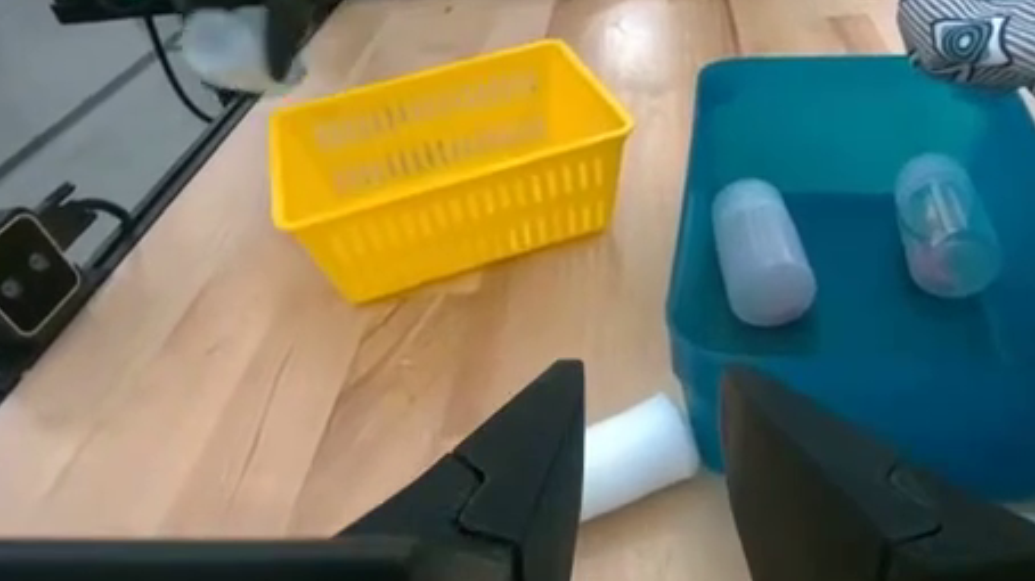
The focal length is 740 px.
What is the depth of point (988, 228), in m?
0.285
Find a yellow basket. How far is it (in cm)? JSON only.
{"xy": [507, 169], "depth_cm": 30.5}
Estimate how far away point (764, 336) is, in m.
0.286
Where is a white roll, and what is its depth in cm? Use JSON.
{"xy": [639, 440], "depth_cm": 23.4}
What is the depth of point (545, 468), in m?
0.071
